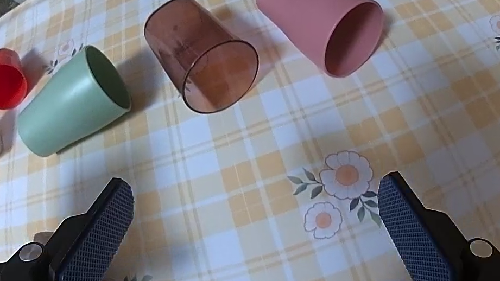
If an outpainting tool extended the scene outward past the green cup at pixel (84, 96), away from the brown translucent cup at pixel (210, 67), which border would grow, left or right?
left
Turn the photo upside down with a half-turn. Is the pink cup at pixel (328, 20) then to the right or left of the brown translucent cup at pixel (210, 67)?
left
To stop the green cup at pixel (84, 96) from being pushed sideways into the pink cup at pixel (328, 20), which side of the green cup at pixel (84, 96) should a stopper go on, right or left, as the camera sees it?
right
